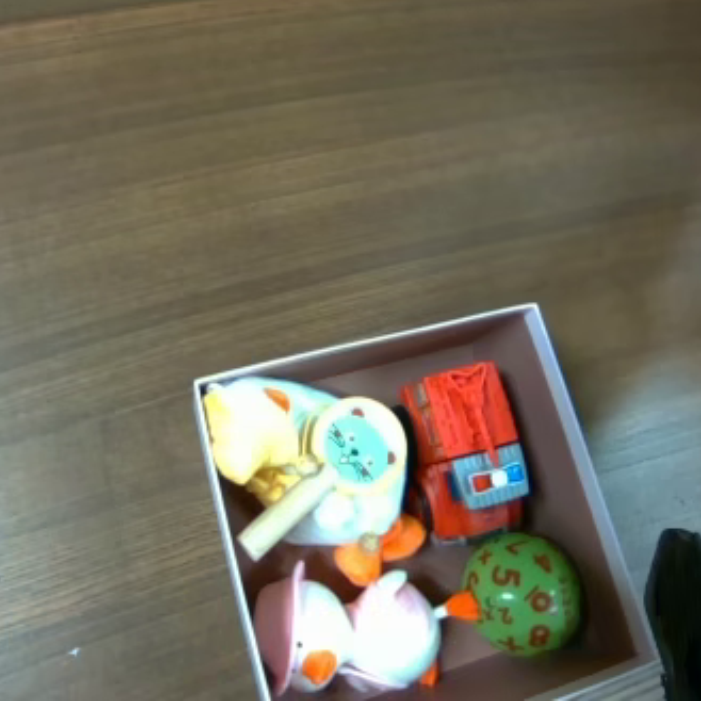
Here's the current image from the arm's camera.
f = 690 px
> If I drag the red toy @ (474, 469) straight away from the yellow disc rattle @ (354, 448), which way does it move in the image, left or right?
Right
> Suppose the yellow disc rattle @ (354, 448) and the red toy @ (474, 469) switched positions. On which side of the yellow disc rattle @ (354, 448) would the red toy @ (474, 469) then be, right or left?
Left
